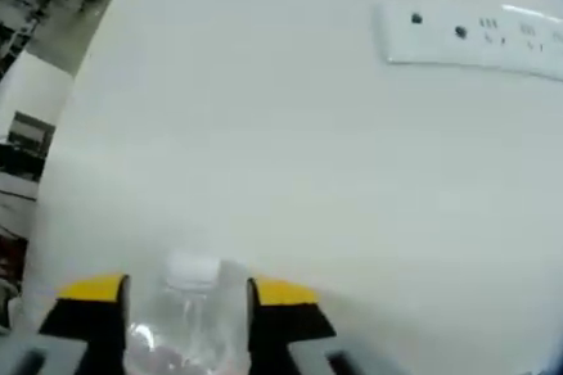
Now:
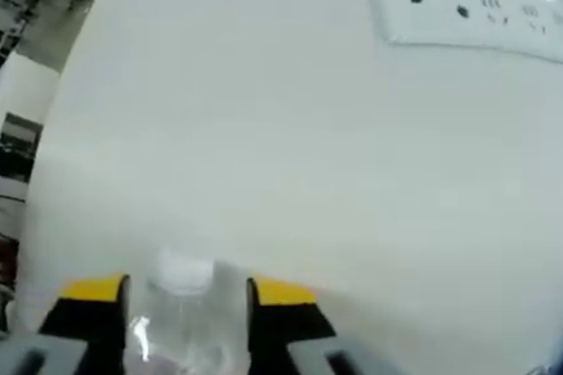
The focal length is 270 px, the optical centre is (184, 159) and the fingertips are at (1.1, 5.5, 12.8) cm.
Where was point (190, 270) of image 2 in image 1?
[197, 265]
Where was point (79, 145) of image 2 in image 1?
[91, 147]
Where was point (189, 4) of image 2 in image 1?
[203, 15]
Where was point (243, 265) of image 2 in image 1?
[247, 264]
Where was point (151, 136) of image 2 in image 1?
[163, 142]
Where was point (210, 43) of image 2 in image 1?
[222, 54]
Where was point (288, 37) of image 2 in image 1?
[295, 52]
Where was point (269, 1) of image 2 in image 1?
[278, 16]
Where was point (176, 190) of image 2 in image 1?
[186, 194]
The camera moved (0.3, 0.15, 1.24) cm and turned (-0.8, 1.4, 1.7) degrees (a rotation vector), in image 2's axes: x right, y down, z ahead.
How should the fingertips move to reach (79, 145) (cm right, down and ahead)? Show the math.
Match in image 1: (91, 147)
Lens distortion: small
Without the rotation = (91, 147) rotated by (0.8, -1.4, -1.7) degrees = (83, 146)
Disparity in x = 83 - 79 = 4 px, too small to triangulate
Estimated depth ~ 29.5 cm
Right of the camera ~ -12.1 cm
Down from the camera ~ -1.6 cm
From the fingertips = (right, down, depth) - fingertips = (-12.1, -1.6, 29.5) - (1.1, 5.5, 12.8) = (-13.2, -7.1, 16.7) cm
Between the fingers? no
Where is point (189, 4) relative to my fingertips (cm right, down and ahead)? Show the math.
Match in image 1: (203, 15)
Lens distortion: too large to triangulate
Estimated depth ~ 23.5 cm
Right of the camera ~ 0.5 cm
Down from the camera ~ -15.4 cm
From the fingertips = (right, down, depth) - fingertips = (0.5, -15.4, 23.5) - (1.1, 5.5, 12.8) = (-0.6, -20.9, 10.7) cm
Between the fingers? no
